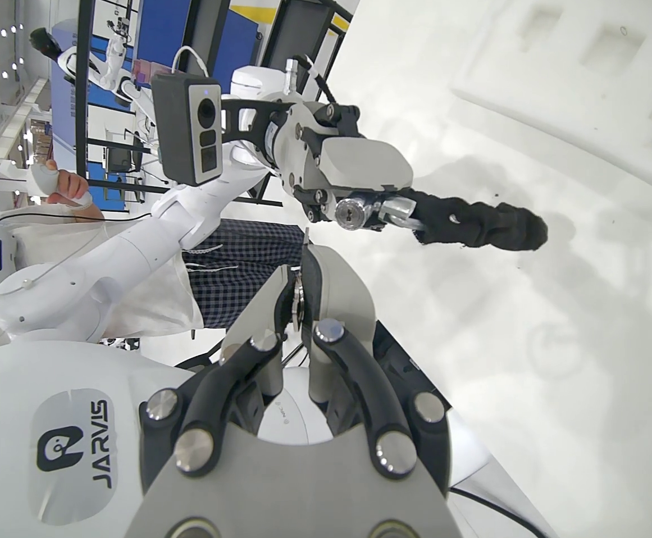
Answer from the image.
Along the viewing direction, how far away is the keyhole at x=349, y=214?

About 15.1 cm.

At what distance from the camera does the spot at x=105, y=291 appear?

About 38.6 cm.

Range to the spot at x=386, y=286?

About 53.5 cm.

